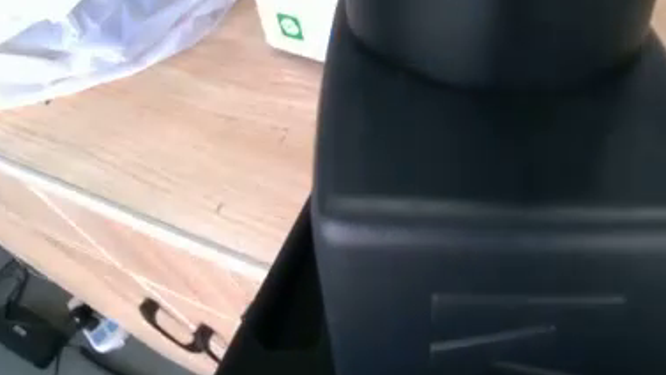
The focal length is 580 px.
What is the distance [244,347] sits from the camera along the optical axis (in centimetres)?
8.0

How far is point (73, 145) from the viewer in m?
0.369

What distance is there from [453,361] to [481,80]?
30 millimetres

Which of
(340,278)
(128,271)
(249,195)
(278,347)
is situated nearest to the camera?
(340,278)

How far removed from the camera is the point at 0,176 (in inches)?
14.93

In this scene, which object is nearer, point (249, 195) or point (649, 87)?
point (649, 87)

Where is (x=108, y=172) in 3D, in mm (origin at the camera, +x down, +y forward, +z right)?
(-8, 349, -125)

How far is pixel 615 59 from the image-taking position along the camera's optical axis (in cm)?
6.0

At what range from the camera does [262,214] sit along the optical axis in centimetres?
30.6

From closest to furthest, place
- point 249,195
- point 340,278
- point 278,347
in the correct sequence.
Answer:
point 340,278
point 278,347
point 249,195

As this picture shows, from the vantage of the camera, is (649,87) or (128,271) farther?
(128,271)

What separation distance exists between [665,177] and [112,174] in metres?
0.334

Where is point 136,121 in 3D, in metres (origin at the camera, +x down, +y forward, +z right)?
(-0.040, 0.368, -0.116)

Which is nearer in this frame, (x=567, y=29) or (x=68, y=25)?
(x=567, y=29)

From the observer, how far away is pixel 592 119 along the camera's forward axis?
2.21 inches

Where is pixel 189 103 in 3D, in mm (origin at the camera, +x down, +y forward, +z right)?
(-50, 366, -84)

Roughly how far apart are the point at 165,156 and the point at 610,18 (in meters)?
0.314

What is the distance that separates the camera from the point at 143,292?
1.538 ft

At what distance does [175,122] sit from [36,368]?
1247 mm

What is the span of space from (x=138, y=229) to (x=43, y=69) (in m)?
0.120

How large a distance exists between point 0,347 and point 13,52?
1.304m

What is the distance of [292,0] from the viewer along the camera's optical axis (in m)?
0.327

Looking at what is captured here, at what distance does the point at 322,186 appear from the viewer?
5.4 cm
